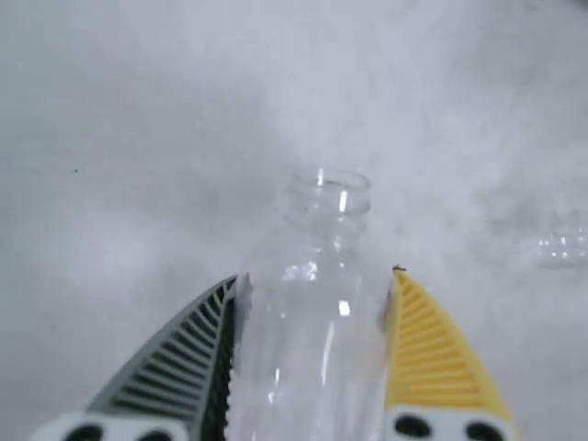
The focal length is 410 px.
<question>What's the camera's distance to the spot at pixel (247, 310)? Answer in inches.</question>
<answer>4.6</answer>
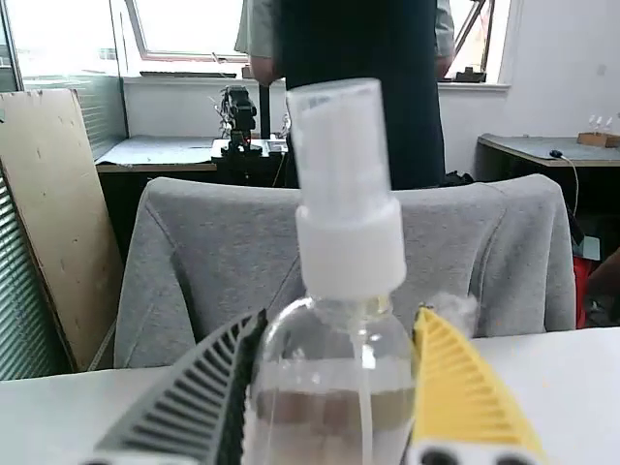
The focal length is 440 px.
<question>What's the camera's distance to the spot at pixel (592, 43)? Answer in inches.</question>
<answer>75.0</answer>
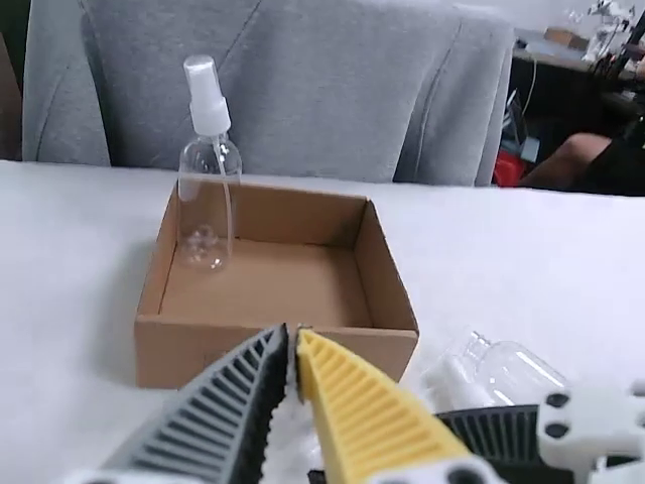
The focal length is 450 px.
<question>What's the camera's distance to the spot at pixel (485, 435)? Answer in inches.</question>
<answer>4.8</answer>
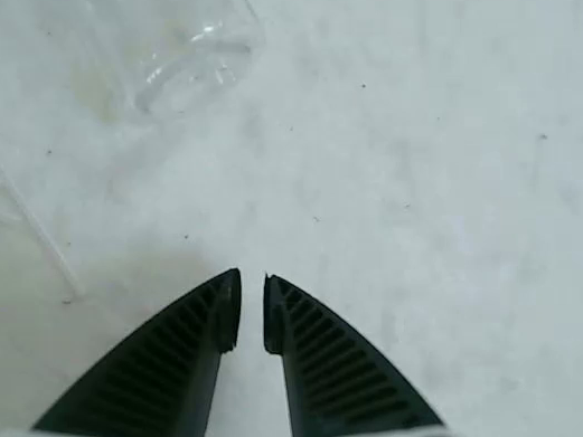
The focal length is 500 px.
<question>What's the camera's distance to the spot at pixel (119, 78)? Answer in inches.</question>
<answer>6.3</answer>
